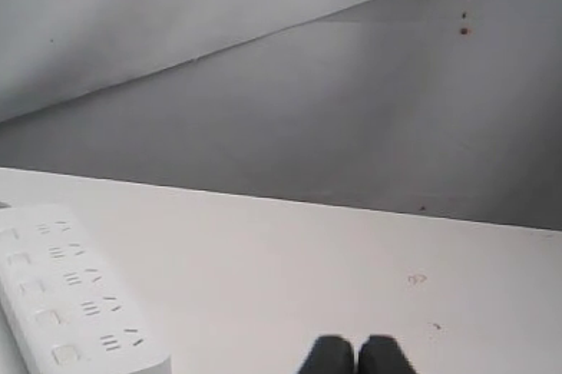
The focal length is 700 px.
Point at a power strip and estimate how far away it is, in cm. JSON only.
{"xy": [68, 305], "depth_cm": 45.5}
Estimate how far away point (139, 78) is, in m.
0.94
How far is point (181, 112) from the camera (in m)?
0.96
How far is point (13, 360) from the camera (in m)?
0.44
